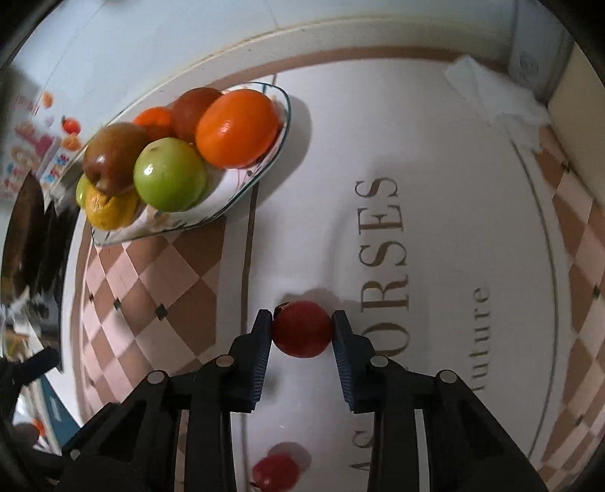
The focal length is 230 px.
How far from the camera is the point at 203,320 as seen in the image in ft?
0.503

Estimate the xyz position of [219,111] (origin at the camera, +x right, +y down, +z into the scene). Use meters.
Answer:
(-0.054, -0.095, 0.124)

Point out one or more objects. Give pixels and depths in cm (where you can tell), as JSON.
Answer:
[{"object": "crumpled tissue", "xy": [488, 95]}, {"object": "glass fruit plate", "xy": [280, 125]}, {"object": "small red tomato", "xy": [303, 329], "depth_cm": 11.1}, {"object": "brown apple", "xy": [114, 157], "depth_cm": 11.9}, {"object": "beige holder", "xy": [579, 95]}, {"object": "checkered mat", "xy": [151, 273], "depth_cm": 18.1}]

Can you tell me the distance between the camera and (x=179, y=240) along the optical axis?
179 mm

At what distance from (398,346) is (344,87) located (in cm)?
21.9

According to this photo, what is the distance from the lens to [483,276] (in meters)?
0.111

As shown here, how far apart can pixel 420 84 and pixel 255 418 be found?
1.013 feet

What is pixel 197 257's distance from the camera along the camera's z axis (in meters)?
0.168

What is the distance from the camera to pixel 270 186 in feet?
0.544

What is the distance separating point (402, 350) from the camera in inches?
4.54

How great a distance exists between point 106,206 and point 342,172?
0.208 m

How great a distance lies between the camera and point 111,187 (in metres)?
0.131

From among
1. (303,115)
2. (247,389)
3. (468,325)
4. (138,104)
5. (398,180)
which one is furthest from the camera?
(138,104)

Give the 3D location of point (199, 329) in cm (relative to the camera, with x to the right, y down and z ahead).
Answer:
(-7.4, 5.3, 15.3)

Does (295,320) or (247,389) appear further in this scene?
(295,320)

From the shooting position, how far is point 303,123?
6.89 inches

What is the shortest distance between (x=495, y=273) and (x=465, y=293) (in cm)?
2.7

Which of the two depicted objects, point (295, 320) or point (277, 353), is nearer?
point (295, 320)
